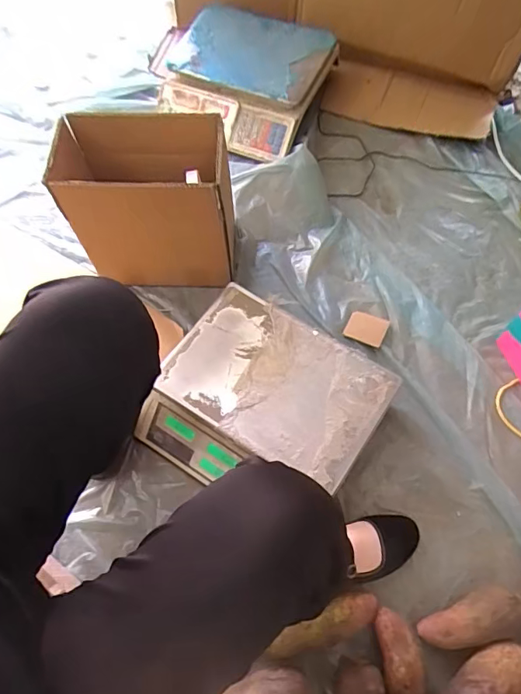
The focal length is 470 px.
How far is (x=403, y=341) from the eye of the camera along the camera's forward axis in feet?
2.94

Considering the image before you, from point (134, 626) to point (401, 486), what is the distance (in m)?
0.55

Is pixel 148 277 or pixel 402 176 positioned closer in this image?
pixel 148 277

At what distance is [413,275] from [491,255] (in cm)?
17.6

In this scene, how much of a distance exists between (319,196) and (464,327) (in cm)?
39.9

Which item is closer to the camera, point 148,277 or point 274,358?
point 274,358

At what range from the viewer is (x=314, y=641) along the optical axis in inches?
24.28

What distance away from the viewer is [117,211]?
2.545 ft

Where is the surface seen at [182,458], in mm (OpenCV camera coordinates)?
(-128, 186, 772)

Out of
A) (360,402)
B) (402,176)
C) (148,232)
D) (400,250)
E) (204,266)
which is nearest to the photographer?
(360,402)

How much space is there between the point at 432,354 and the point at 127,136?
0.66 meters

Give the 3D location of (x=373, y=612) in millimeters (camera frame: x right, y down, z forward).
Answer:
(165, 386, 650)

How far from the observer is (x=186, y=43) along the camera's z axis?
1260 mm

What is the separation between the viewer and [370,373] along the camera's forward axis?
0.75 m

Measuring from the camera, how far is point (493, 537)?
724 millimetres

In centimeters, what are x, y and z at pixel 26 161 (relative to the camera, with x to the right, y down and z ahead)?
(-53.9, -42.2, 115.2)

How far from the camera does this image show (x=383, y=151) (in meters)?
1.17

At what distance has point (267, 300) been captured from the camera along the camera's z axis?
2.741ft

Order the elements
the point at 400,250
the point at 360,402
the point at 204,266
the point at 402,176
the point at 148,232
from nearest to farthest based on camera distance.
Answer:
the point at 360,402 < the point at 148,232 < the point at 204,266 < the point at 400,250 < the point at 402,176

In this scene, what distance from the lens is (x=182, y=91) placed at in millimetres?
1192

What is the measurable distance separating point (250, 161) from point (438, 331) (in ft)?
1.86

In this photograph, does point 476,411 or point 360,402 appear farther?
point 476,411

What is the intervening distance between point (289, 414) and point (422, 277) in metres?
0.45
